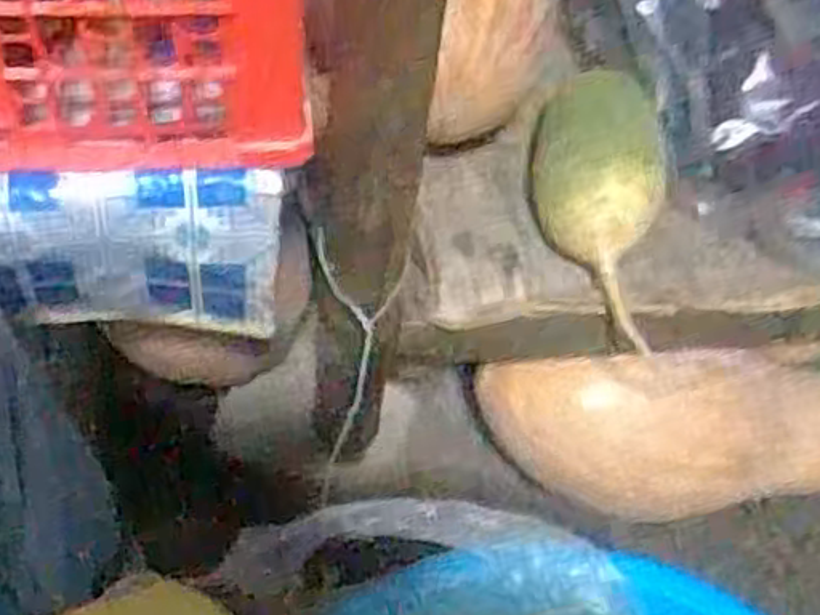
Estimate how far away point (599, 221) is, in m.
0.609
